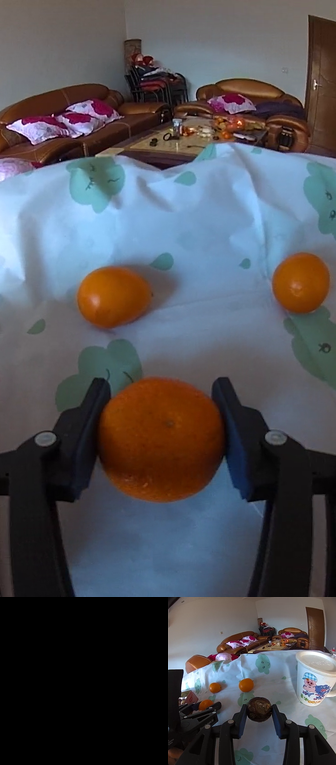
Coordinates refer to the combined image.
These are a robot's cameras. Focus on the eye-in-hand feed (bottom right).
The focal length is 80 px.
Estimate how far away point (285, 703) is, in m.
0.17
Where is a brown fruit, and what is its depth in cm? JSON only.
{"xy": [259, 709], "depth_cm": 10.4}
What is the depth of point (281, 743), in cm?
10.4
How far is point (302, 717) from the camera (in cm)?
13.2
